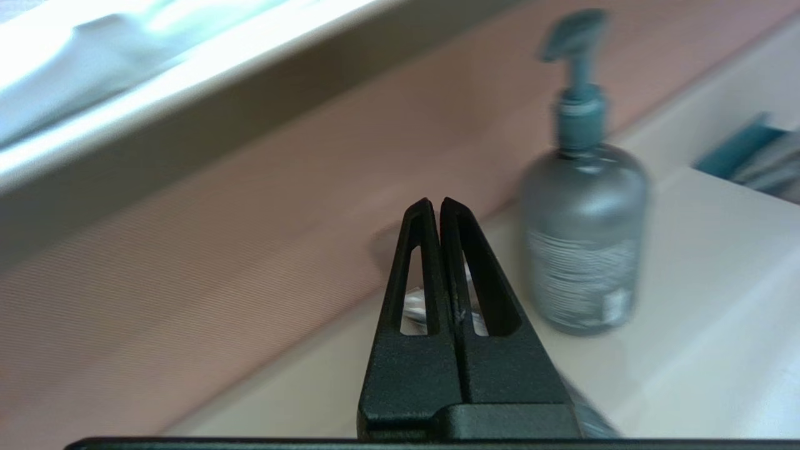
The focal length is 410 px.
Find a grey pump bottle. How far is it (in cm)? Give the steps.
Pixel: (584, 183)
Endpoints: (532, 165), (646, 179)
Size in pixels = √((646 - 532)² + (179 - 165)²) = 115 px
True size ≈ 6.3 cm
Distance from the camera = focal length × true size / size in pixels = 410 × 6.3 / 115 = 22.5 cm
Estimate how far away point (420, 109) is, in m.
0.25
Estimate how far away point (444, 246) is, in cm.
10.9
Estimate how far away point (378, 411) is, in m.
0.07
